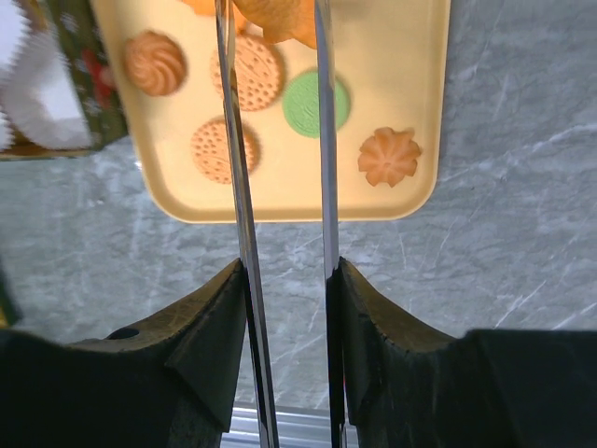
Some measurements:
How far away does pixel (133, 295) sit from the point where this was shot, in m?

0.367m

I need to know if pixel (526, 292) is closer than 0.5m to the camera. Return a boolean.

true

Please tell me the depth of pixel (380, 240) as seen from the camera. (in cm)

30.1cm

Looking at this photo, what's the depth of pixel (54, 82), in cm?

27.4cm

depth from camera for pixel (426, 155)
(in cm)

25.6cm

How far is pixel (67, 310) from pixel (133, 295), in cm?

8.9cm

